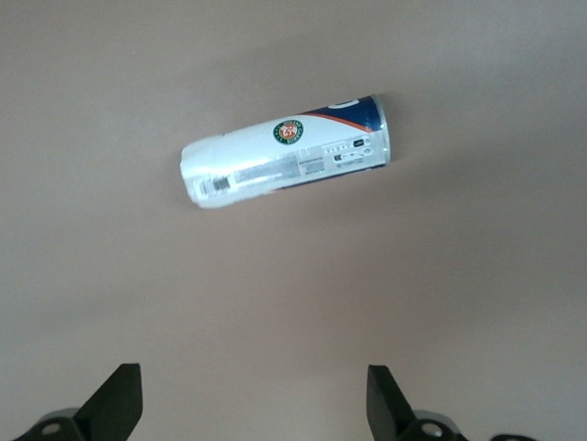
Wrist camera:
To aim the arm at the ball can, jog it 17 mm right and 120 mm up.
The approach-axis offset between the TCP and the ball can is 228 mm.
